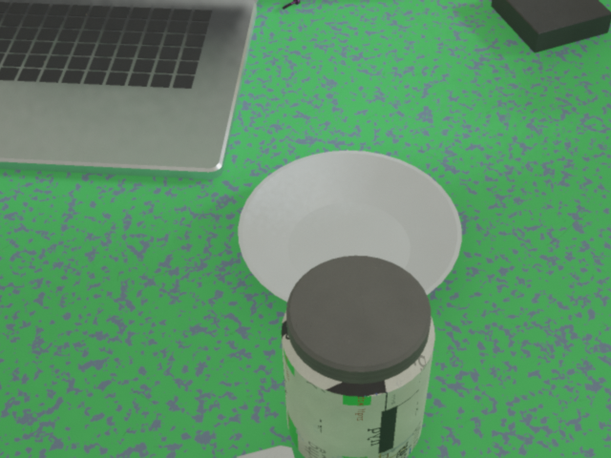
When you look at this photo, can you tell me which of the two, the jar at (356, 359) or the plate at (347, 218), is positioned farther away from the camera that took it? The plate
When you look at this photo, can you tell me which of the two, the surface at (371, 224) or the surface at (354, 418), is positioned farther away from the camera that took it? The surface at (371, 224)
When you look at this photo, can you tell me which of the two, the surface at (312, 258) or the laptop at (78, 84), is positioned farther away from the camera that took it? The laptop at (78, 84)
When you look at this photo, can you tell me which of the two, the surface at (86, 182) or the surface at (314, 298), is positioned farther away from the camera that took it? The surface at (86, 182)
